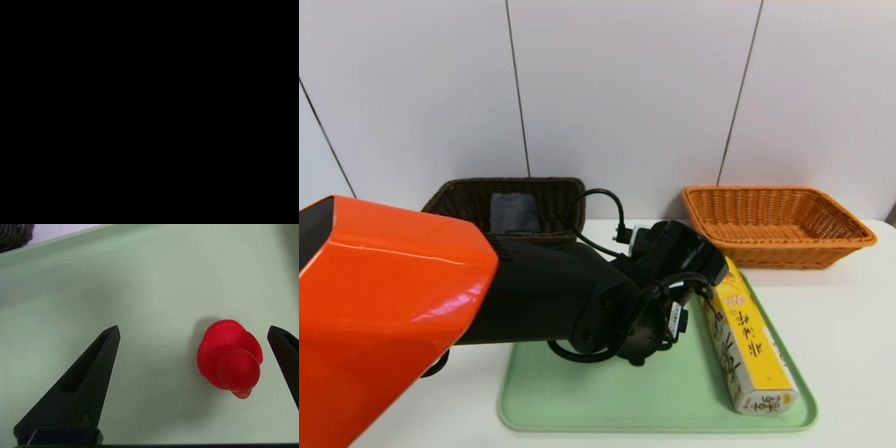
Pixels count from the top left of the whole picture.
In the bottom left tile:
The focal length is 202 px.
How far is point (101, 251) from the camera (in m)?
0.174
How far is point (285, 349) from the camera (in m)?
0.101
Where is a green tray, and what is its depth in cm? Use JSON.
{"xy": [72, 286], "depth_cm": 17.2}
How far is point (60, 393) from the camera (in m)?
0.073
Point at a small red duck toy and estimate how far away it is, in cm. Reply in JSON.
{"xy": [229, 357], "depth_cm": 12.5}
